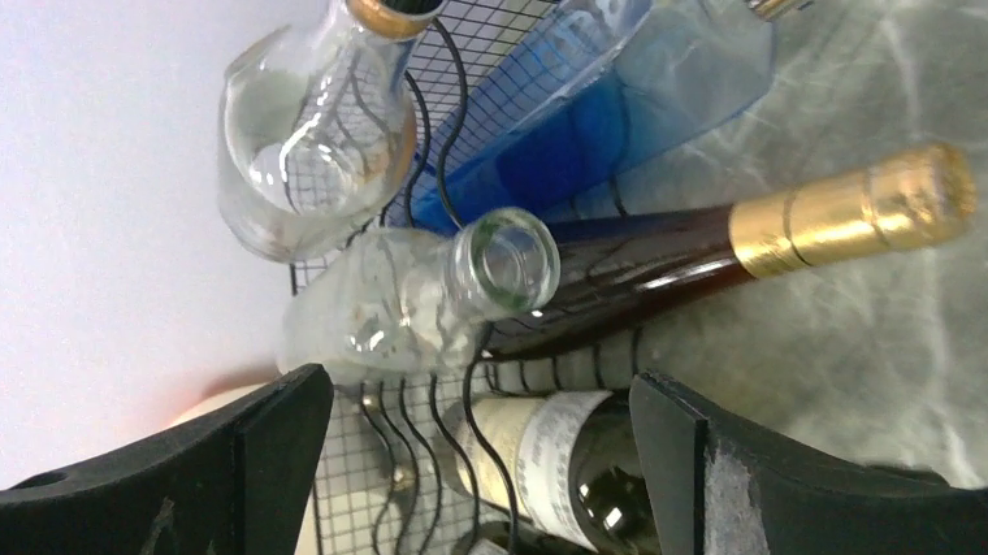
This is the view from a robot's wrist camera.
The fingertips would draw even with the wine bottle near [648, 263] after a forward move of 8.0 centimeters.
The sideways correction needed to align the end effector with the wine bottle near [648, 263] is 6.4 centimeters right.
